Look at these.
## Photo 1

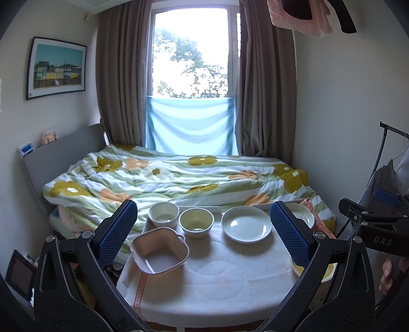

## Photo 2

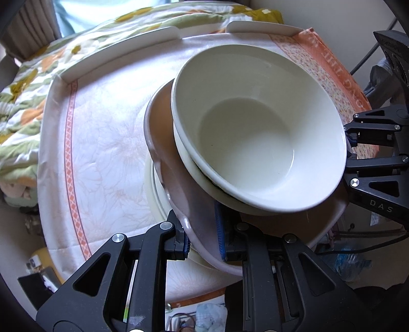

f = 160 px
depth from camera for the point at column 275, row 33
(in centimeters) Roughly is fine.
Roughly 28 cm.
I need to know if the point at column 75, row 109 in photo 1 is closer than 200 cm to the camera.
Yes.
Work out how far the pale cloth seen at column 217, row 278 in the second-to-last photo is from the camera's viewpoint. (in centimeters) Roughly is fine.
Roughly 32 cm.
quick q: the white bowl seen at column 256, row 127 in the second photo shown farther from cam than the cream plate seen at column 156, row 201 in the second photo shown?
No.
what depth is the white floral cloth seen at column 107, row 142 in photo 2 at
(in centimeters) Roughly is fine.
Roughly 17 cm.
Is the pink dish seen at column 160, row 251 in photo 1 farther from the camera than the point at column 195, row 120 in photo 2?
Yes.
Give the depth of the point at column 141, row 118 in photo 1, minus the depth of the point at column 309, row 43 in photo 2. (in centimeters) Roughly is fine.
131 cm.
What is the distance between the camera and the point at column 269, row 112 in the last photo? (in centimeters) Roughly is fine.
Roughly 12 cm.
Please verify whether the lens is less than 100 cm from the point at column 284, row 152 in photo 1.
No.
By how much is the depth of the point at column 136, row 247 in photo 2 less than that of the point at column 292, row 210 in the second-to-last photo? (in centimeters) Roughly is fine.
48 cm.
